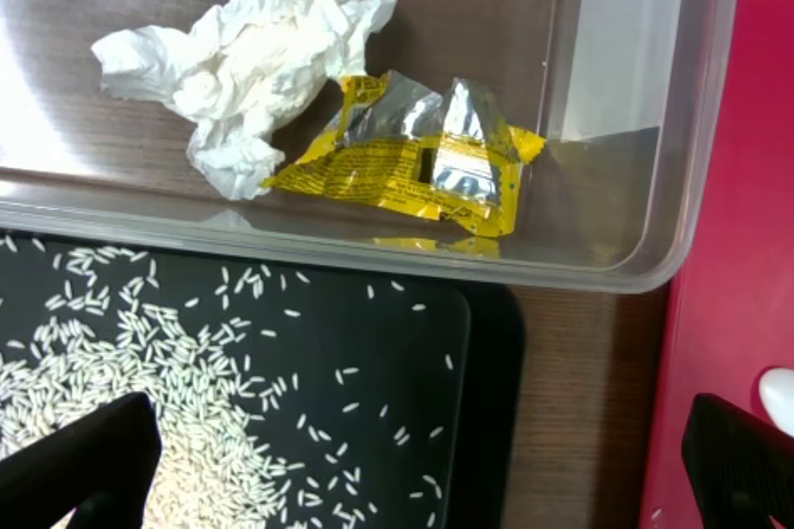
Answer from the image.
what's the forward distance to the white tissue from the fingertips along the gripper's pointing direction
12.6 cm
Tell me if the tool tip is pointed at the white tissue with no more than 4 cm of miss. (Y/N)
N
